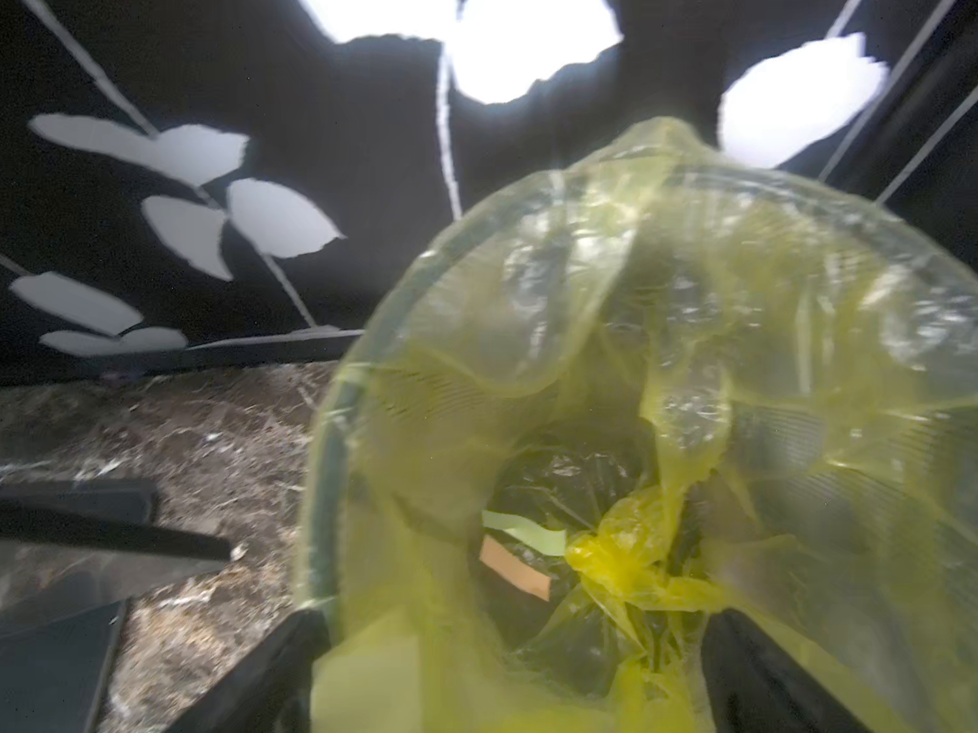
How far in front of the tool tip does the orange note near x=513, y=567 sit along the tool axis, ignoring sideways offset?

Close to 184 mm.

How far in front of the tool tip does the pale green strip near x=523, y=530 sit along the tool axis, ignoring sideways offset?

Close to 204 mm.

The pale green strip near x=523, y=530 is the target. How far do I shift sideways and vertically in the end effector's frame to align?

You'd move 9 mm to the right and 174 mm down.

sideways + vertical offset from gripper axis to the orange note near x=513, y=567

Aligning the claw with the orange note near x=513, y=567 in the gripper frame takes 1 mm to the right and 190 mm down.

